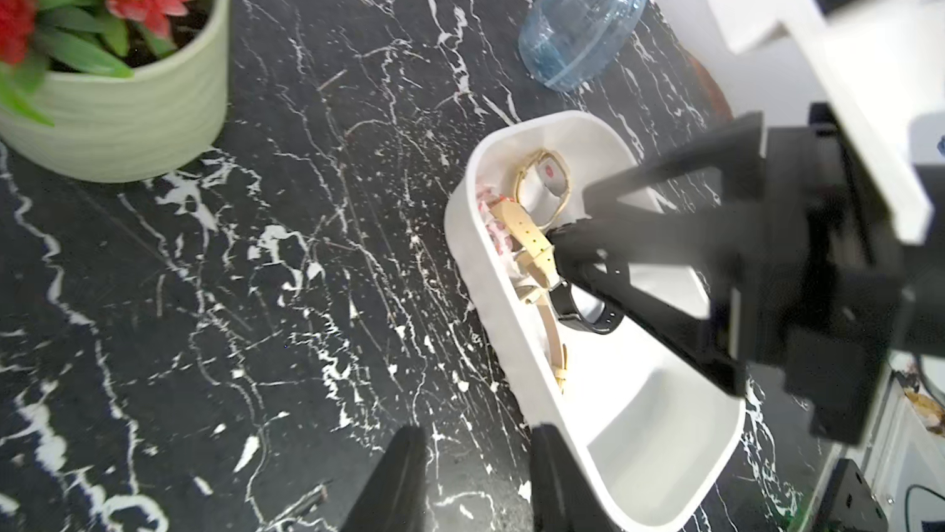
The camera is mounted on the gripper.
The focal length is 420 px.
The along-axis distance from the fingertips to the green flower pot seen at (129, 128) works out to 0.11 metres.
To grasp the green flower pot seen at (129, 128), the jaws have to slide left.
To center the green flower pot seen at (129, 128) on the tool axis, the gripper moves 0.15 metres left and 0.04 metres up.
